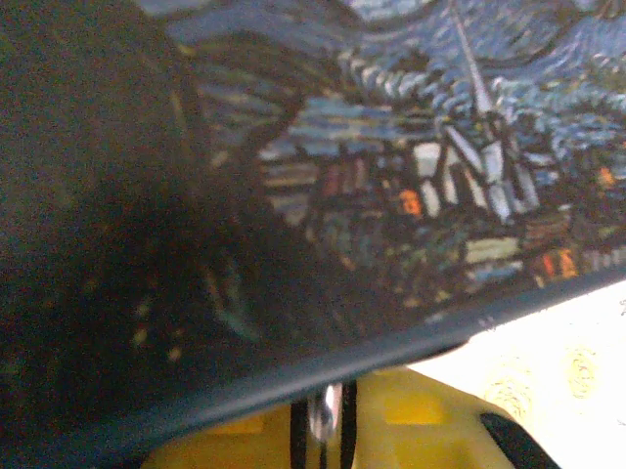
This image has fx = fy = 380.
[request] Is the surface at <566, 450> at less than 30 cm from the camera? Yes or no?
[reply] Yes.
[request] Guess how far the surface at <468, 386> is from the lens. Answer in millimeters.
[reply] The distance between the lens and the surface at <468, 386> is 129 mm.
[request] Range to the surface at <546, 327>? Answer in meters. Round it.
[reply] Along the camera's viewing axis, the surface at <546, 327> is 0.15 m out.
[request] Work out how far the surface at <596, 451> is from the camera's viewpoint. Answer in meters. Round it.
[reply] Along the camera's viewing axis, the surface at <596, 451> is 0.15 m out.
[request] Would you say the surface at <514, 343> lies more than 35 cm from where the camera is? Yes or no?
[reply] No.
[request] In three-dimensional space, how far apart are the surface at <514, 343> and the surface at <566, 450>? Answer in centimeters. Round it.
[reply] Going straight from the surface at <514, 343> to the surface at <566, 450> covers 4 cm.
